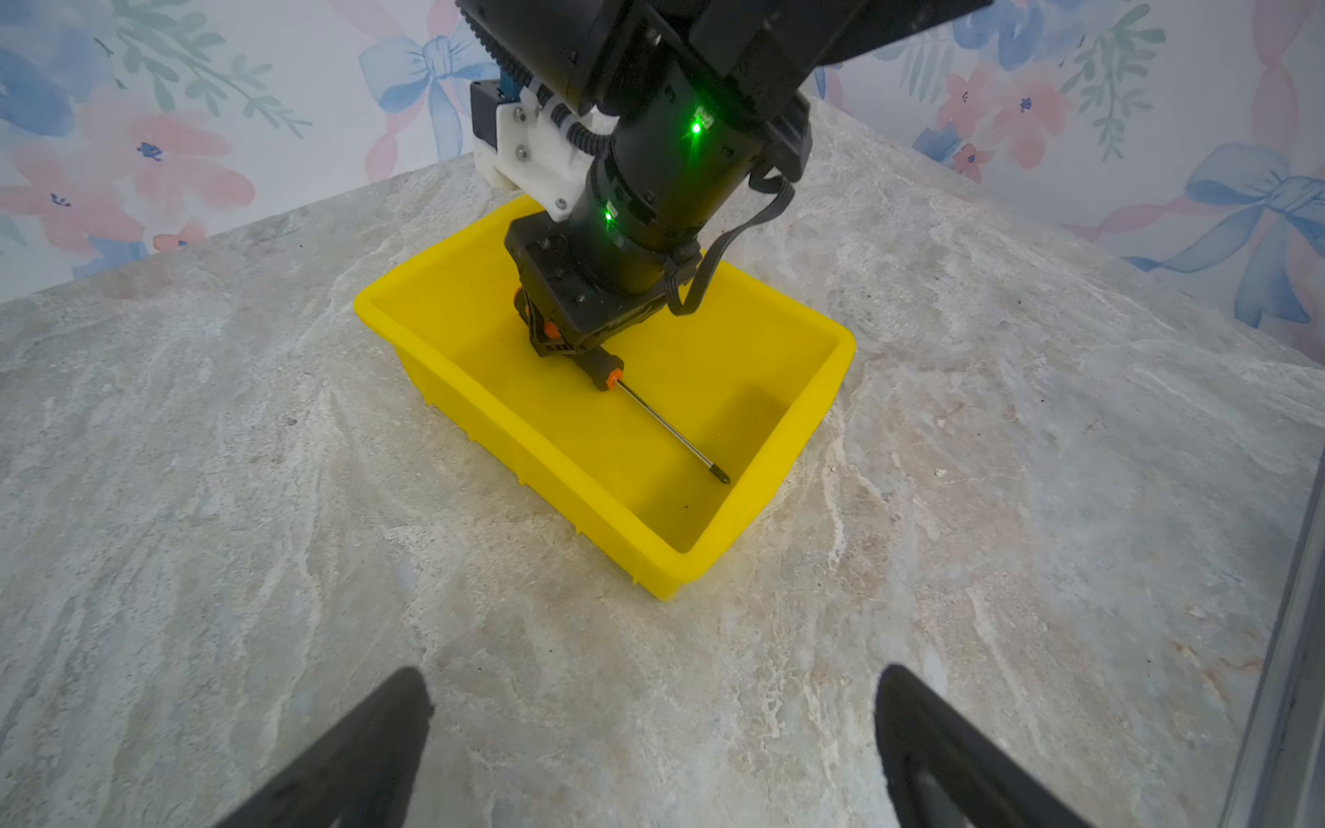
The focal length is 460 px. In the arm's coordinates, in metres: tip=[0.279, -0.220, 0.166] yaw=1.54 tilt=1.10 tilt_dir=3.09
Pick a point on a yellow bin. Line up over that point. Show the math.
Yellow bin: pixel (738, 369)
Where the gripper would land: (633, 748)
Gap right in the picture ≈ 0.073 m
Gap up in the picture ≈ 0.214 m
Picture right, in the arm's axes = (cos(yaw), sin(yaw)) = (cos(1.54), sin(1.54)) = (0.031, 1.000)
Picture up, in the arm's axes = (-sin(yaw), cos(yaw)) = (-1.000, 0.031)
Move = gap right × picture right + gap up × picture up = 0.073 × (0.031, 1.000) + 0.214 × (-1.000, 0.031) = (-0.212, 0.080) m
Goal = tip + move = (0.279, -0.220) + (-0.212, 0.080) = (0.067, -0.140) m
Distance to move = √((-0.212)² + 0.080²) = 0.227 m
Lined up already (within 0.02 m)? 0.227 ≥ 0.02, so no
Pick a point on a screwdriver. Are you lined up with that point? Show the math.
Screwdriver: pixel (604, 366)
Where the gripper would land: (633, 748)
Gap right in the picture ≈ -0.022 m
Gap up in the picture ≈ 0.199 m
Picture right, in the arm's axes = (cos(yaw), sin(yaw)) = (cos(1.54), sin(1.54)) = (0.031, 1.000)
Picture up, in the arm's axes = (-sin(yaw), cos(yaw)) = (-1.000, 0.031)
Move = gap right × picture right + gap up × picture up = -0.022 × (0.031, 1.000) + 0.199 × (-1.000, 0.031) = (-0.200, -0.016) m
Goal = tip + move = (0.279, -0.220) + (-0.200, -0.016) = (0.079, -0.236) m
Distance to move = √((-0.200)² + (-0.016)²) = 0.201 m
Lined up (within 0.02 m)? 0.201 ≥ 0.02, so no
